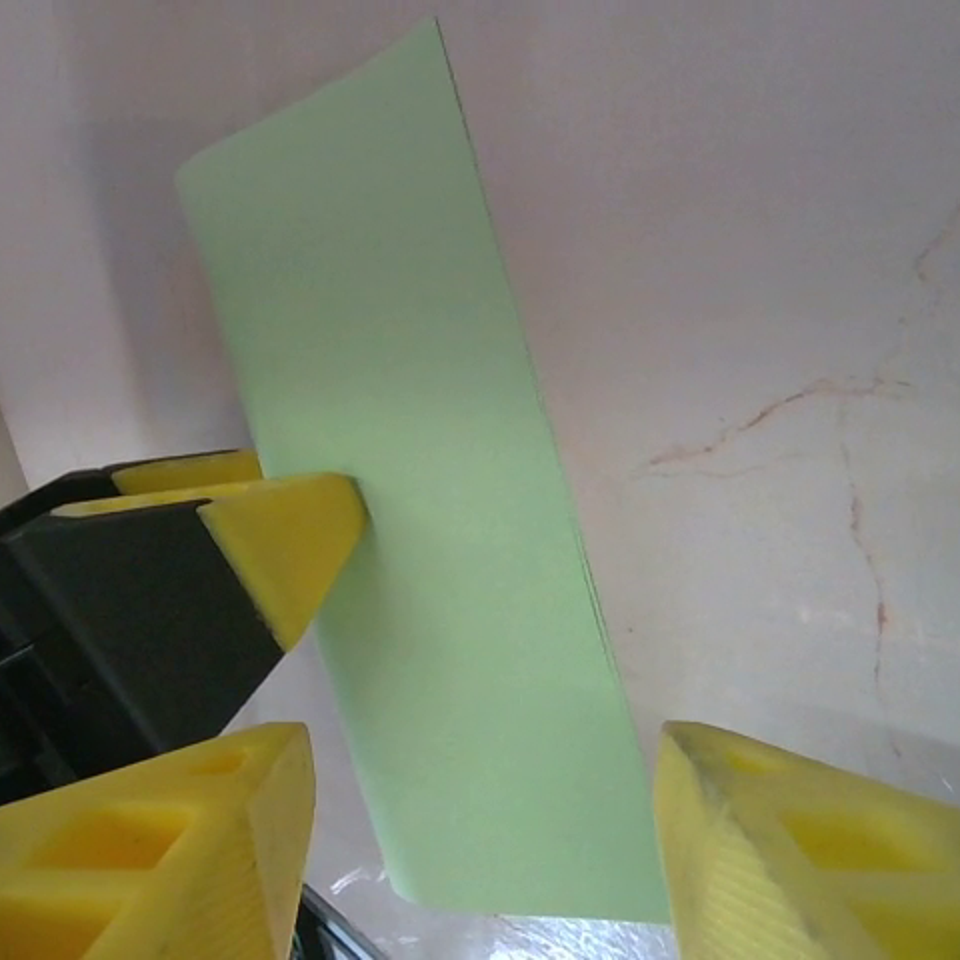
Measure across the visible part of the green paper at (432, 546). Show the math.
True size ~ 22.3 cm
Edges: (306, 101), (536, 913)
Size in the image = sqrt((536 - 306)**2 + (913 - 101)**2) = 844 px
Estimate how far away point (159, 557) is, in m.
0.155
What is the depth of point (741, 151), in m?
0.111
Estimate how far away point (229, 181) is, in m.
0.226
